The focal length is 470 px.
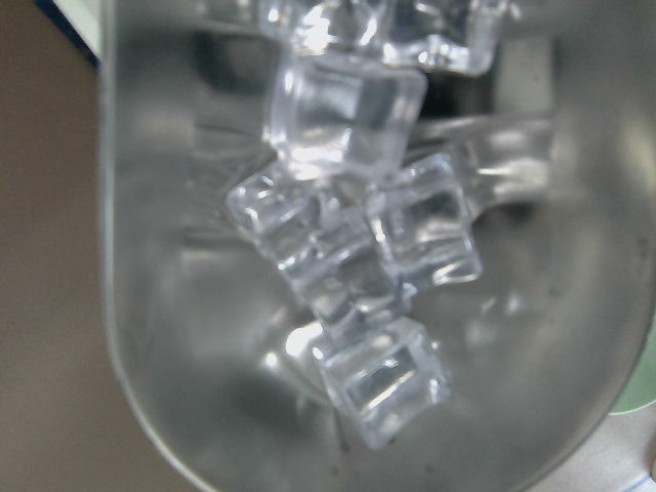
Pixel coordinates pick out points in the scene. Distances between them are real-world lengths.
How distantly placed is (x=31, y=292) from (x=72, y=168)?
0.302ft

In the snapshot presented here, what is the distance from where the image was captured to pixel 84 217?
0.986 ft

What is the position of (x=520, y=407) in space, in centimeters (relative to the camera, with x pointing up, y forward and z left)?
(-7.7, 22.3, -9.0)

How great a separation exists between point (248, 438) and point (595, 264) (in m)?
0.18

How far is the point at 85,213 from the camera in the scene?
0.982 ft

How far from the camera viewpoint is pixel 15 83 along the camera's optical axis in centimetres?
26.2

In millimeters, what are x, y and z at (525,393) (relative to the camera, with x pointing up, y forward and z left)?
(-71, 225, -93)

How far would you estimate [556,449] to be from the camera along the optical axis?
0.724ft

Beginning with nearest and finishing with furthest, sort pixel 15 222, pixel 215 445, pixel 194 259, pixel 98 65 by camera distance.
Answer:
pixel 215 445
pixel 194 259
pixel 98 65
pixel 15 222

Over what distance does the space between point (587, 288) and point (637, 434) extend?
1.391 feet

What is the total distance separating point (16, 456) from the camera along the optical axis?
366 mm

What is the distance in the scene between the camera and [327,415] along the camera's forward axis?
21.5 cm

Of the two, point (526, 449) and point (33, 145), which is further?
point (33, 145)

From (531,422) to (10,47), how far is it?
32.9 centimetres

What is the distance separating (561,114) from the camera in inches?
8.73

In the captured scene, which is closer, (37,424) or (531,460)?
(531,460)

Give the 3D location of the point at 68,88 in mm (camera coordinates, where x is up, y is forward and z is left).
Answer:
(89, 269, 148)

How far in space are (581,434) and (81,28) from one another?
1.082ft

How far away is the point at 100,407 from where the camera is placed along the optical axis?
0.36 metres

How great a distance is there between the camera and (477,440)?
0.718 ft

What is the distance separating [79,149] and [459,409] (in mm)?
257

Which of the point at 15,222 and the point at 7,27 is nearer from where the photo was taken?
the point at 7,27

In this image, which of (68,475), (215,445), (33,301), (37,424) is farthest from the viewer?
(68,475)
